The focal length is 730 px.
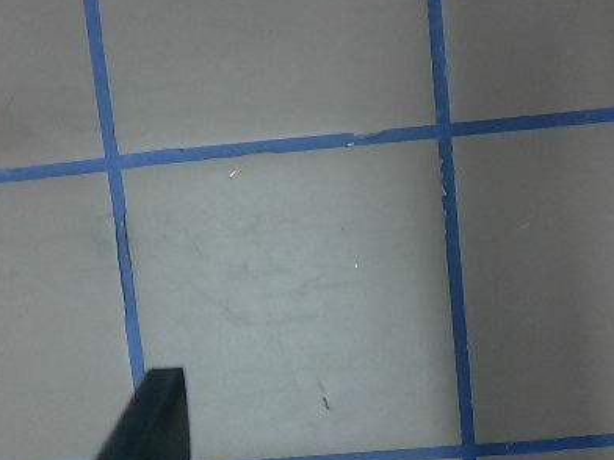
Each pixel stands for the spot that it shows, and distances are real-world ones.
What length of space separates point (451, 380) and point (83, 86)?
342 mm

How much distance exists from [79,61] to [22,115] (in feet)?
0.19

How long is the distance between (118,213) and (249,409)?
17.5cm

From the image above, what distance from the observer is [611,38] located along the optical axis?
488mm

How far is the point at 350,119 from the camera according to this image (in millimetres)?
517

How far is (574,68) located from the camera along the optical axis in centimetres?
49.4

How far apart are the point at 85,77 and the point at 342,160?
19.4cm

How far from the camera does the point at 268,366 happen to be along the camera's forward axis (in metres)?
0.55

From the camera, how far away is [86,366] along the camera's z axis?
0.56 m

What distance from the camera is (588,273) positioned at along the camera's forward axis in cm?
51.3

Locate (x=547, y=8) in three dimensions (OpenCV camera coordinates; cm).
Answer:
(16.5, -15.3, 49.0)

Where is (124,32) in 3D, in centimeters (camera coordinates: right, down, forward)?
(-12.9, -14.1, 52.5)

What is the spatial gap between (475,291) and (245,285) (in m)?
0.17

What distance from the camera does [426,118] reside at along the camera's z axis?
510 millimetres

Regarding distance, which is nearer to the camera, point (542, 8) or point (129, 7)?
point (542, 8)

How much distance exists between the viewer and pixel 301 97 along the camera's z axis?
20.40 inches

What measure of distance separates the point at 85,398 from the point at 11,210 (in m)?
0.15

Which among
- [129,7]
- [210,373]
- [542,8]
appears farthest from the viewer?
[210,373]

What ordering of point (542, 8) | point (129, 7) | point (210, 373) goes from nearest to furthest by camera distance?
point (542, 8)
point (129, 7)
point (210, 373)

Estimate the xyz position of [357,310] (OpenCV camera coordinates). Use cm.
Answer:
(3.7, 5.9, 53.6)

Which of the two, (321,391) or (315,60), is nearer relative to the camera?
(315,60)

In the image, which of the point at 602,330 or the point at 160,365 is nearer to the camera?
the point at 602,330

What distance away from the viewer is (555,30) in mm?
492
